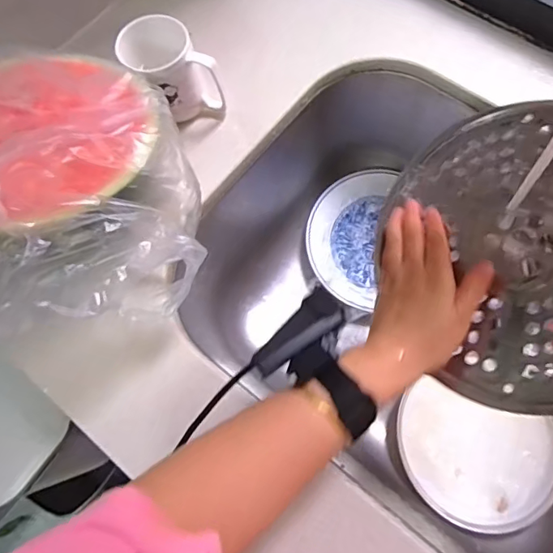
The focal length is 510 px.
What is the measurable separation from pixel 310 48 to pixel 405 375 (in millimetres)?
433

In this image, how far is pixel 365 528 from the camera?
441 mm

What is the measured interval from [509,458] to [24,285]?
580mm

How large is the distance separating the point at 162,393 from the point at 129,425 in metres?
0.037

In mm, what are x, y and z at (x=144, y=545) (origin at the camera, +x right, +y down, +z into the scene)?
(-68, 141, 300)

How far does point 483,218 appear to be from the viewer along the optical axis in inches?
16.25

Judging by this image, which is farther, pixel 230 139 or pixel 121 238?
pixel 230 139

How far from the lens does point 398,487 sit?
0.614 metres

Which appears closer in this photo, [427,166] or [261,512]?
[261,512]

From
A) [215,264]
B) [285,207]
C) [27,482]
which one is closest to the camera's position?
[27,482]

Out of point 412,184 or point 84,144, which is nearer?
point 84,144

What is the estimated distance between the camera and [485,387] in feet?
1.263

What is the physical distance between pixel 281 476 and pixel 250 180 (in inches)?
13.52

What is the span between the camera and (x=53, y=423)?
21.69 inches

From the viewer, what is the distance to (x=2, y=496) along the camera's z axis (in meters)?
0.547

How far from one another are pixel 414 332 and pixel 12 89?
41.7 centimetres

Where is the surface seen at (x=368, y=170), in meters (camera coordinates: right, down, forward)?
(0.137, -0.158, 0.720)

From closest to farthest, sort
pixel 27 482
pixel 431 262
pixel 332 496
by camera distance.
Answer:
1. pixel 431 262
2. pixel 332 496
3. pixel 27 482

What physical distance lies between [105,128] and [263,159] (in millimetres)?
204

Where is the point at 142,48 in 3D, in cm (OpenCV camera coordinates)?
(-13.9, -24.1, 51.9)

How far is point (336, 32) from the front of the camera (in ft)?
1.994

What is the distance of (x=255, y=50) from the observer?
596mm

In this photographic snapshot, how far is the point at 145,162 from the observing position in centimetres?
42.9
